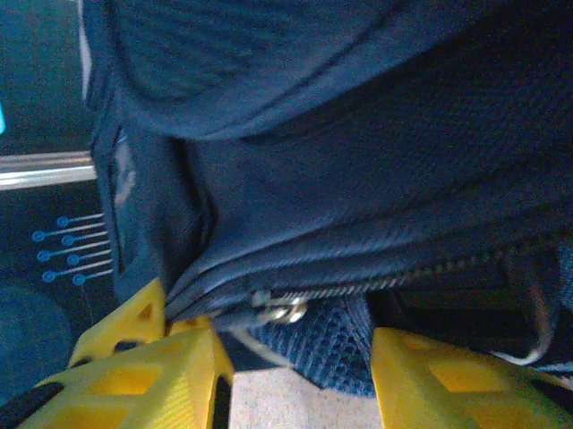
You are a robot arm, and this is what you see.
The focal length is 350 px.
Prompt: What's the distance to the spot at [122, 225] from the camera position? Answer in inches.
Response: approximately 8.4 in

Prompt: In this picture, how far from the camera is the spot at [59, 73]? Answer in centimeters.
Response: approximately 48.6 cm

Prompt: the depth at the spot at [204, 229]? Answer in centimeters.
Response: approximately 9.8 cm

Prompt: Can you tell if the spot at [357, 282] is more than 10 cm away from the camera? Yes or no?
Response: no

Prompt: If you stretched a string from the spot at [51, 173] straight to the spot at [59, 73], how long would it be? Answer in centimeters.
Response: approximately 20.6 cm

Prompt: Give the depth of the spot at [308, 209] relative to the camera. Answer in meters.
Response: approximately 0.070 m

